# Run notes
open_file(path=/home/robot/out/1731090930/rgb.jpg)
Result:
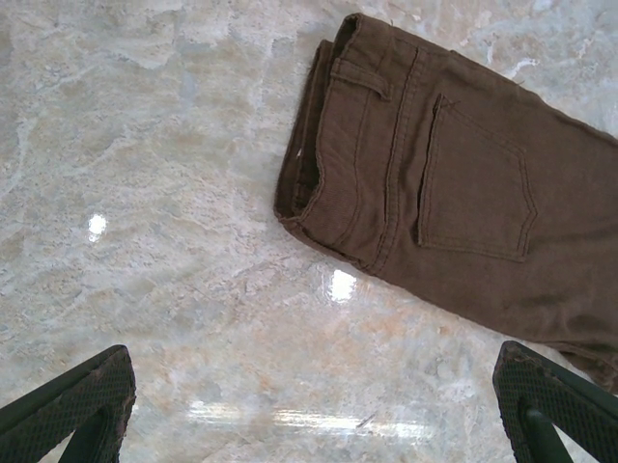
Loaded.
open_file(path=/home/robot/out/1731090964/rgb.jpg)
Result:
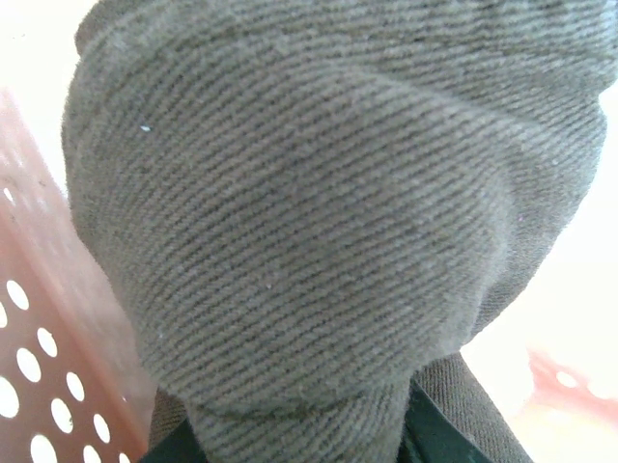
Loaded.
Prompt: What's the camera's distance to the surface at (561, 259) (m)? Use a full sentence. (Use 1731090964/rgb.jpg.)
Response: The image puts the surface at (561, 259) at a depth of 0.238m.

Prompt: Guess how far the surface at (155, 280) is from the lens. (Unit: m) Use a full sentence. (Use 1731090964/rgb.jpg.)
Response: The depth at the surface at (155, 280) is 0.060m.

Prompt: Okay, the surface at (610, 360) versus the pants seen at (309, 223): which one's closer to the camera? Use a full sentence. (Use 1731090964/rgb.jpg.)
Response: Of the surface at (610, 360) and the pants seen at (309, 223), the shallower in depth is the pants seen at (309, 223).

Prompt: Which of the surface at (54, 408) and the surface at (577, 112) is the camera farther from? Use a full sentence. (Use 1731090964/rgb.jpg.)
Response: Between the surface at (577, 112) and the surface at (54, 408), the one that lies farther from the camera is the surface at (54, 408).

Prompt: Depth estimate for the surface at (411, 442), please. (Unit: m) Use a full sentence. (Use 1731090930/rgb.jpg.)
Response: The distance between the lens and the surface at (411, 442) is 0.289m.

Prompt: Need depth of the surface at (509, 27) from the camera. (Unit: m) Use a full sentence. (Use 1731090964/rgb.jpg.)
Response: The camera is separated from the surface at (509, 27) by 0.053m.

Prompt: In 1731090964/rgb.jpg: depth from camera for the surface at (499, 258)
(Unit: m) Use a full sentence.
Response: The estimated depth of the surface at (499, 258) from the camera is 0.066m.

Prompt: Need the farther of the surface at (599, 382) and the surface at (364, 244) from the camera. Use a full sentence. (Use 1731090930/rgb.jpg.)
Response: Of the surface at (599, 382) and the surface at (364, 244), the one farther from the camera is the surface at (599, 382).

